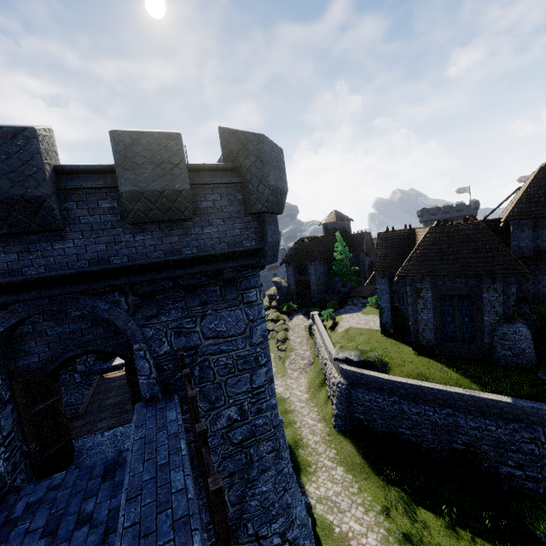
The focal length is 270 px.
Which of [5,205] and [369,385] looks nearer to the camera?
[5,205]

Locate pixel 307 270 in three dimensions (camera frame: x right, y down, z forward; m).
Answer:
(5.36, -0.33, 42.34)

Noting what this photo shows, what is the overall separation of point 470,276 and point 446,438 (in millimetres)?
9843

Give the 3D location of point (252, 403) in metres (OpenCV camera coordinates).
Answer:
(-0.58, 3.74, 7.85)

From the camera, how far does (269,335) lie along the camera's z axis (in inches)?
1495

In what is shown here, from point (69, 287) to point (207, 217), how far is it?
3.25 meters

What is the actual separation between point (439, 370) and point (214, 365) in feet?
52.1

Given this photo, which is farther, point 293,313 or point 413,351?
point 293,313

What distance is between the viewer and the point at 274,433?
8195 mm

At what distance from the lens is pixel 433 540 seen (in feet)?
41.2

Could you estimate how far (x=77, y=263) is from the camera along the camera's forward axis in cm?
563

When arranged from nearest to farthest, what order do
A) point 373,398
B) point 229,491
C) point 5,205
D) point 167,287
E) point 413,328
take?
point 5,205 < point 167,287 < point 229,491 < point 373,398 < point 413,328

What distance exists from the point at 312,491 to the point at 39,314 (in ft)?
54.7

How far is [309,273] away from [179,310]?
36254 mm

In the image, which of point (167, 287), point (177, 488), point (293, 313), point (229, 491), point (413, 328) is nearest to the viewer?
point (177, 488)

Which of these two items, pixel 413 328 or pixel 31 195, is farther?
pixel 413 328

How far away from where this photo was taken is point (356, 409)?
734 inches

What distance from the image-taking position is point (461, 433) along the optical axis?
14.9 metres

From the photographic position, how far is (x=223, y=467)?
24.9 feet

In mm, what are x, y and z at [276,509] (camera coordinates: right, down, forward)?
(113, 6978, 8047)

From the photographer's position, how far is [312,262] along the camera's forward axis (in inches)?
1624

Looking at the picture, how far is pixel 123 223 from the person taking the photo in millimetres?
5918

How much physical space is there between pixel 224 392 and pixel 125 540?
412 centimetres
